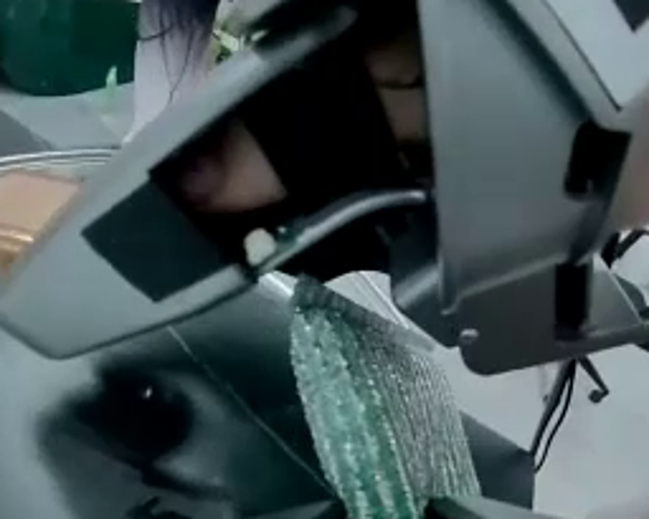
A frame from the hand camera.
- deeper object, the spot at 589,378 vs the spot at 145,24: spot at 589,378
- shallower of the spot at 181,26 and the spot at 107,34: spot at 181,26
- the spot at 640,484 to the spot at 181,26 straight line (feet): 9.0
- distance camera to the spot at 640,484 (feet): 3.9
- the spot at 604,388 distance to camera (feet): 4.8
- the spot at 74,145 depth estimate (feet): 5.4
